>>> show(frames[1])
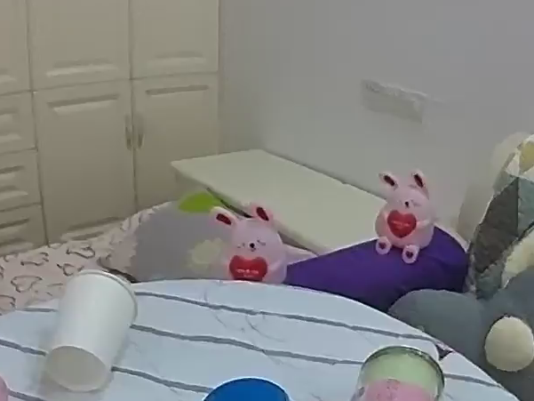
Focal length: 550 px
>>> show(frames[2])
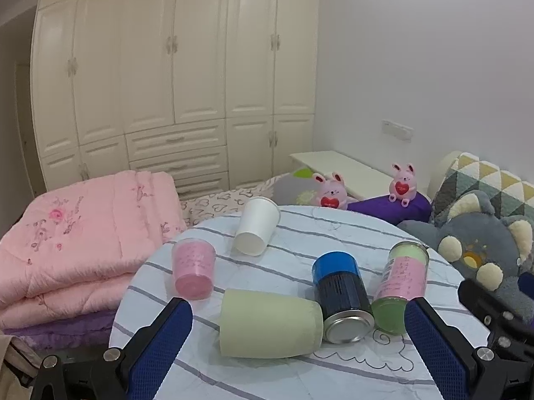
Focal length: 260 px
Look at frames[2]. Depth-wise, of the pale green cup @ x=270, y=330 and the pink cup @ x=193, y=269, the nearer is the pale green cup.
